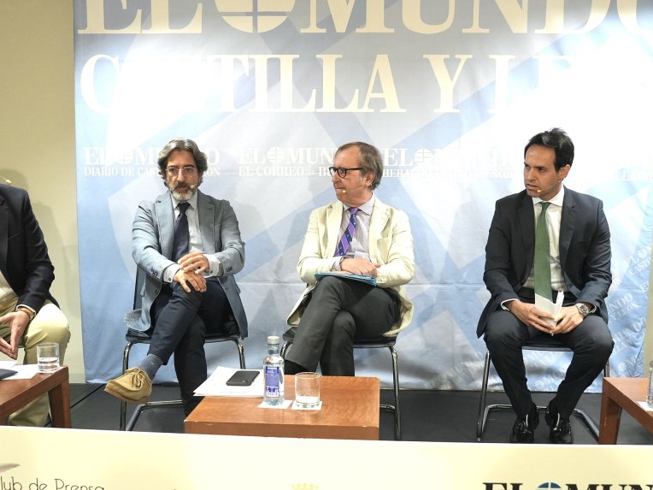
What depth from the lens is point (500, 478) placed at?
1059 millimetres

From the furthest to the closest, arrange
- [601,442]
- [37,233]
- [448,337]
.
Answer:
[448,337], [37,233], [601,442]

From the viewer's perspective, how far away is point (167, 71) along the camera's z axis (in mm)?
3530

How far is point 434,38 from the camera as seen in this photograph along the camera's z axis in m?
3.40

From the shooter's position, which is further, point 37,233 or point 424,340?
point 424,340

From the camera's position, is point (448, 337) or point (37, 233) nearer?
point (37, 233)

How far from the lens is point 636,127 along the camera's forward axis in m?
3.32

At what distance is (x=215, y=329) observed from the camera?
9.91ft

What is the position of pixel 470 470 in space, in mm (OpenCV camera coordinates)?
(256, 401, 1060)

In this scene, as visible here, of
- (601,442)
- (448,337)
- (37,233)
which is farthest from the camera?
(448,337)

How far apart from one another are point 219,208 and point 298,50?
1.03 m

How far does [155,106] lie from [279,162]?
0.78m

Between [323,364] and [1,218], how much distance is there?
1.61 metres

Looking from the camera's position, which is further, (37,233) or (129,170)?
(129,170)

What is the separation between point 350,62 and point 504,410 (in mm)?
2086

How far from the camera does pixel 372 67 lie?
3.44 m

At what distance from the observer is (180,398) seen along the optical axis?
3.39 metres

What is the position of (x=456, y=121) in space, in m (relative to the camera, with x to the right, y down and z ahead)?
(0.74, -0.70, 3.44)

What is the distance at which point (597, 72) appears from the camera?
332 cm

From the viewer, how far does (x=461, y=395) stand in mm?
3452

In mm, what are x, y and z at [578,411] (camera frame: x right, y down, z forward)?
(1289, 853, 3037)

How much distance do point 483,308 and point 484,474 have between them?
253 centimetres

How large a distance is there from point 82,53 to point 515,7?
2.44m
